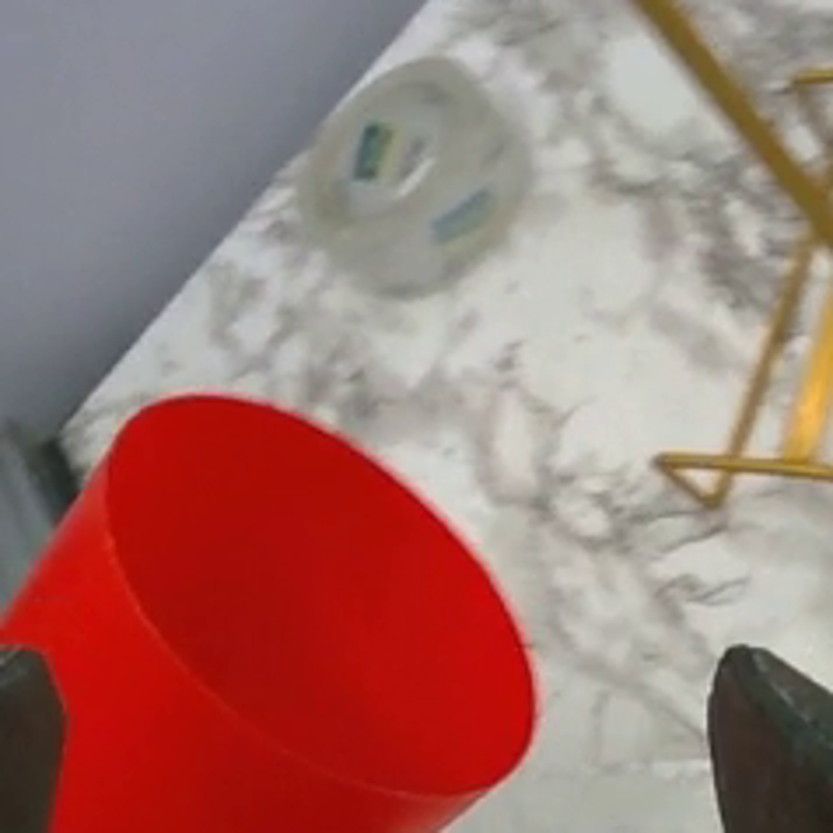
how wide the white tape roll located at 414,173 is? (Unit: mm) For the white tape roll located at 414,173, the width is 100 mm.
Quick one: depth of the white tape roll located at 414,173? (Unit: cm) Measured from the camera, the white tape roll located at 414,173 is 65.6 cm away.
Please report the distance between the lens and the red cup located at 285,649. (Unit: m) The red cup located at 285,649 lies at roughly 0.251 m from the camera.
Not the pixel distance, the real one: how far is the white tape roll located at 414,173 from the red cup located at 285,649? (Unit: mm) The real-world distance between the white tape roll located at 414,173 and the red cup located at 285,649 is approximately 445 mm.
